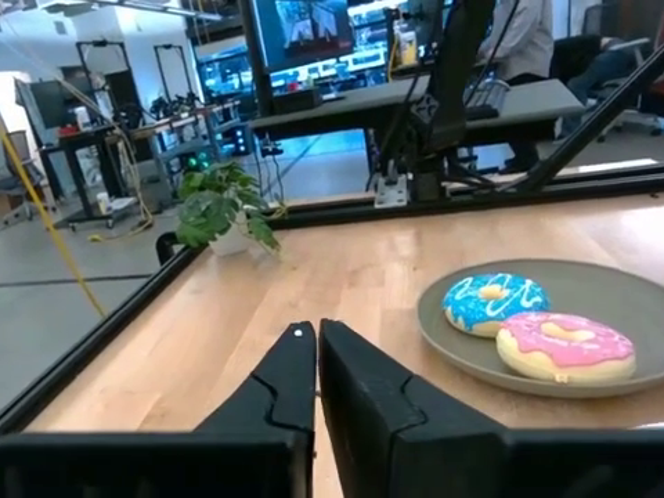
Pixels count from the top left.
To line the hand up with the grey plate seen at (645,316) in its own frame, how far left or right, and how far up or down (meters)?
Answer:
right: 0.290 m, down: 0.113 m
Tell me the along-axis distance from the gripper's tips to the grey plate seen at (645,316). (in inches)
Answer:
8.7 in
